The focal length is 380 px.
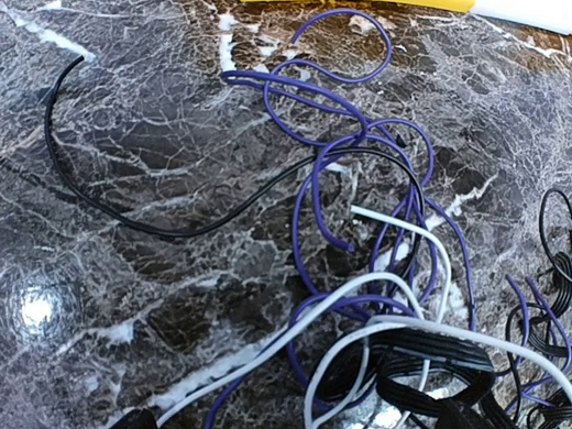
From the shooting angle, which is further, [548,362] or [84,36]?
[84,36]

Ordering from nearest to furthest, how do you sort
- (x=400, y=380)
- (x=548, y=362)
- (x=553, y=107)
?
(x=548, y=362)
(x=400, y=380)
(x=553, y=107)

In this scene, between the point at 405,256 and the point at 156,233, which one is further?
the point at 405,256

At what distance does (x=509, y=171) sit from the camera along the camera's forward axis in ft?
0.56

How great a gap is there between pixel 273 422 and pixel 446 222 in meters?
0.10

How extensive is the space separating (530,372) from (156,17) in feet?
0.76

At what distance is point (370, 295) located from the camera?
0.12 metres

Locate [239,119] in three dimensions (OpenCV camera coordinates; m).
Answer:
(-0.017, -0.035, 0.135)

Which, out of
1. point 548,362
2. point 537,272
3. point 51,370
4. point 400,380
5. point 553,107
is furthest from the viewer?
point 553,107

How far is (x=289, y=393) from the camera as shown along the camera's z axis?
0.11 m

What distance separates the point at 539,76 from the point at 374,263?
197 millimetres

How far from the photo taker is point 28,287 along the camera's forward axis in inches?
3.92

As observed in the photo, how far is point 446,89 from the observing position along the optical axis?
0.17 metres

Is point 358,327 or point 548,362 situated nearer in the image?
point 548,362

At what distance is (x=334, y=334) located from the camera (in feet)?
0.40

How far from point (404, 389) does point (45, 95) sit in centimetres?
15.9

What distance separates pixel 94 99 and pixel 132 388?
10.0 cm

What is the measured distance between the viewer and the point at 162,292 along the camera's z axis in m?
0.11

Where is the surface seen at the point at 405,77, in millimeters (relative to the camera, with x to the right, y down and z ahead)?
(56, -65, 164)

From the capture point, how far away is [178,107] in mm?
129

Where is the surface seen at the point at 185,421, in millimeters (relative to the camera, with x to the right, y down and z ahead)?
(-32, 64, 103)

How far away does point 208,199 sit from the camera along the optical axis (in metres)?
0.12

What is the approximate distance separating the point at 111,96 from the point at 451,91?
0.15 metres
